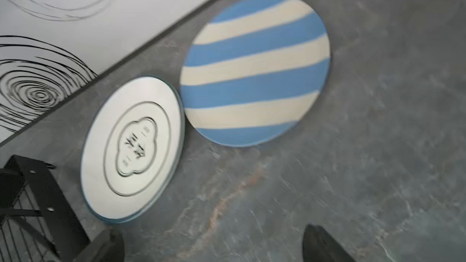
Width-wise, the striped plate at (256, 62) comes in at 19.7 cm.
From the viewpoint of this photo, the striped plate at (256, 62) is 32.7 cm away.
